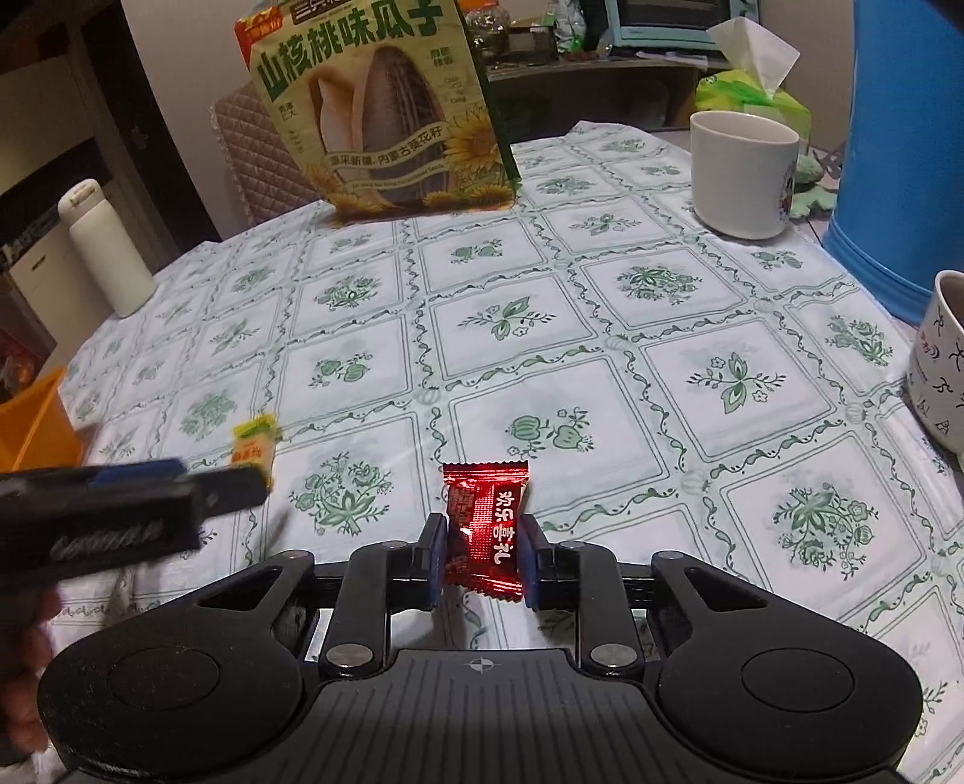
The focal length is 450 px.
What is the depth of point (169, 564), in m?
0.189
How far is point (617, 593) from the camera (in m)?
0.074
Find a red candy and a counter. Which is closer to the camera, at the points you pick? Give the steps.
Red candy: at (485, 531), depth ~ 14.2 cm
Counter: at (602, 337), depth ~ 23.2 cm
Compare the depths: 14.2 < 23.2
Closer: red candy
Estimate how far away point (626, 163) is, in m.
0.385
